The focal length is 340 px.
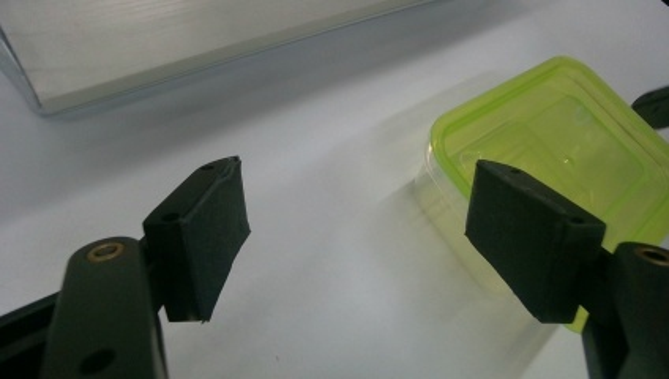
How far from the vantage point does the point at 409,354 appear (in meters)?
0.162

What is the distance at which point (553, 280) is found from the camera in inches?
3.08

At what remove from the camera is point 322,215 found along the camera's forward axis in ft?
0.599

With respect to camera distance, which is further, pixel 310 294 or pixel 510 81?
pixel 510 81

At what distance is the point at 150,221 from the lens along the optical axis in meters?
0.070

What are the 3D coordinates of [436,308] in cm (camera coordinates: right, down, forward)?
(5.3, 6.2, 17.6)

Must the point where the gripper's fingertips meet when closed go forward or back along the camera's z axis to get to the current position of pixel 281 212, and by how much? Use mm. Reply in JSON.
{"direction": "forward", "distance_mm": 65}

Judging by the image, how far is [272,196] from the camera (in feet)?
0.590

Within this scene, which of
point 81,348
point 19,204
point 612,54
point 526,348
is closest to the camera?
point 81,348

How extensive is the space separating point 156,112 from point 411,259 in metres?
0.159

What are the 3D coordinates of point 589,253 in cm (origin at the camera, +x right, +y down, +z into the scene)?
(5.7, 1.4, 7.5)

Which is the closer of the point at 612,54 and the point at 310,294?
the point at 310,294

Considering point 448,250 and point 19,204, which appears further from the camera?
point 448,250

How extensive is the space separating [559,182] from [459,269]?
9.0 cm

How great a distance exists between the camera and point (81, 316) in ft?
0.175

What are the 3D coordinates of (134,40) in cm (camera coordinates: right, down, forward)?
(-10.7, -8.0, 18.3)

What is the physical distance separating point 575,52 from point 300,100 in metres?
0.277

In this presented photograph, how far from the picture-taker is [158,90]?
190 mm

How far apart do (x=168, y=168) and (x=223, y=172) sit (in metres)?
0.094

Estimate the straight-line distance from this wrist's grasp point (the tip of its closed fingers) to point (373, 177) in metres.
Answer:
0.091

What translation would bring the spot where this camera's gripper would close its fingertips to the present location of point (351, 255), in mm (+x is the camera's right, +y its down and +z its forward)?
(-1, 28, 65)

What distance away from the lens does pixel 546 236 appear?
79 mm

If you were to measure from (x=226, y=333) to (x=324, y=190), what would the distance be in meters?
0.086

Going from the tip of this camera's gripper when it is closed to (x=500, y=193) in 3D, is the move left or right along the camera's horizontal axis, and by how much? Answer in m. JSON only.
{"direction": "right", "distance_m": 0.036}

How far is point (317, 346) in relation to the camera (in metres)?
0.153

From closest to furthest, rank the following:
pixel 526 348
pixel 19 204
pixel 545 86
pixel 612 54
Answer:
pixel 19 204
pixel 526 348
pixel 545 86
pixel 612 54

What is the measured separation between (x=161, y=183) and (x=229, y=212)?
0.092 metres
